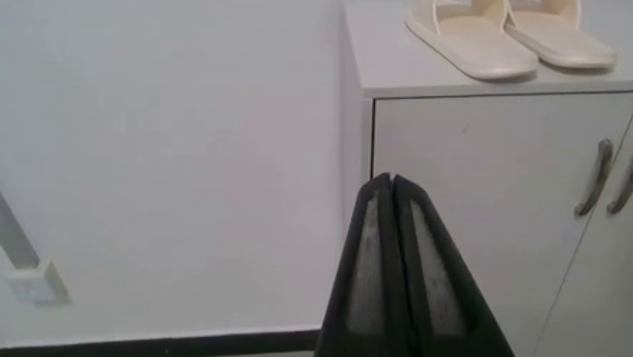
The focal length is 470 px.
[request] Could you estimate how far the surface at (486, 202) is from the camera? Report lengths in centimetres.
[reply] 43.7
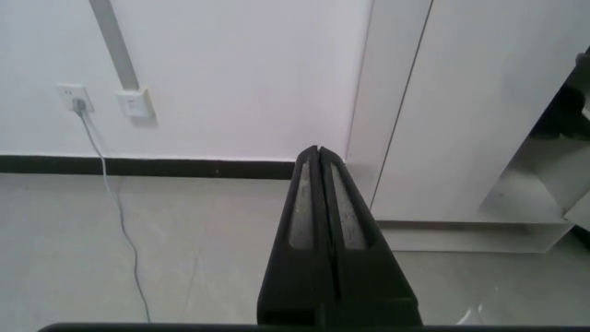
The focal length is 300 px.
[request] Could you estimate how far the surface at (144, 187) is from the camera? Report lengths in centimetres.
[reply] 83.7
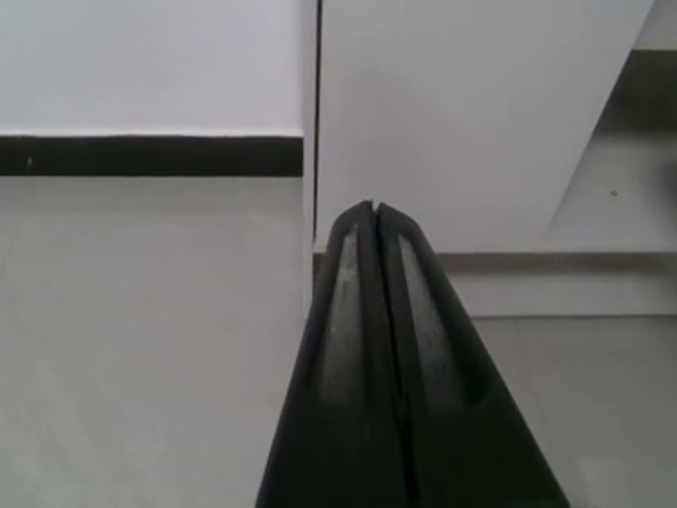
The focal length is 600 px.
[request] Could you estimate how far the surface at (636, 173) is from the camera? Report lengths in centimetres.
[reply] 66.5
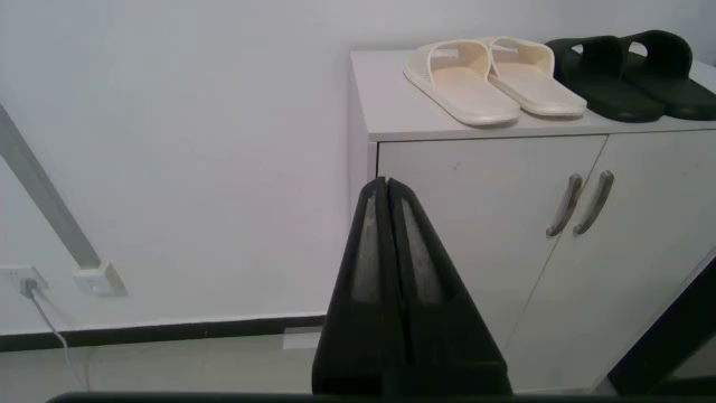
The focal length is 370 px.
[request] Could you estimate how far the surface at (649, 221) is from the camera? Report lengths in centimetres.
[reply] 44.3
